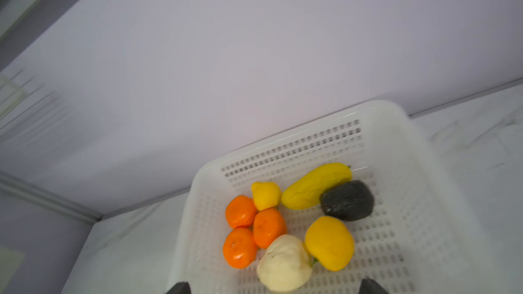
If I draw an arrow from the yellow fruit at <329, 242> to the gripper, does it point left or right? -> left
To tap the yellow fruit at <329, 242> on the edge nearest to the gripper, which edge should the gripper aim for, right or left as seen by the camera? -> left
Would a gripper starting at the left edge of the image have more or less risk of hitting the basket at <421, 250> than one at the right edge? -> less
